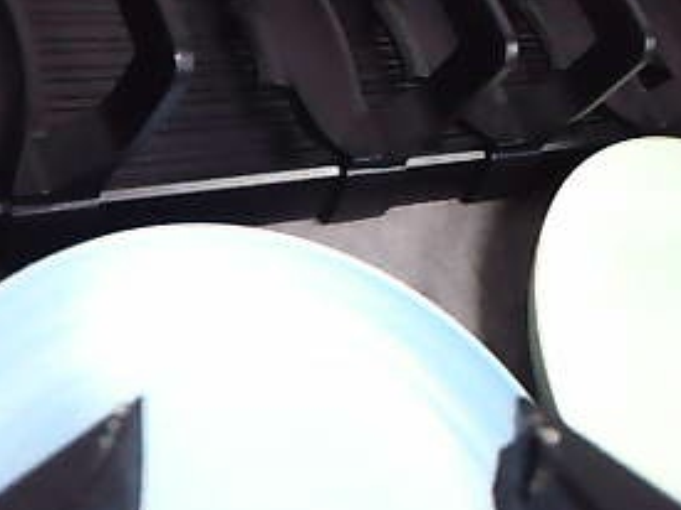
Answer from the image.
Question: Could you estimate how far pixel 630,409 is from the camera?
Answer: 0.373 m

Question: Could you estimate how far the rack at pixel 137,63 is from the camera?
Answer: 0.257 m

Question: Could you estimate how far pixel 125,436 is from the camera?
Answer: 0.122 m

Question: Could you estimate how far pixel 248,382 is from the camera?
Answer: 0.304 m

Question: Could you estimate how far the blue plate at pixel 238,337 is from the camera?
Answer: 0.304 m

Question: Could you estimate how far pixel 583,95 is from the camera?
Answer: 0.358 m

